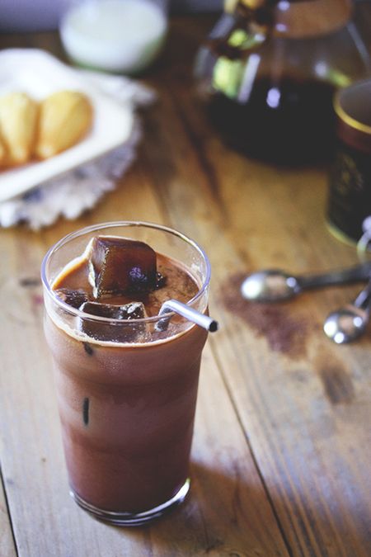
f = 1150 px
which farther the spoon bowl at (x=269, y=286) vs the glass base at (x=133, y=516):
spoon bowl
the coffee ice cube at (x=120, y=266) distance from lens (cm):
58
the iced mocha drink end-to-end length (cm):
15
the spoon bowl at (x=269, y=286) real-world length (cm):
4
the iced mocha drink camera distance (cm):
57
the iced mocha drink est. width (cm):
7
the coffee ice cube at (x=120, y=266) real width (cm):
4
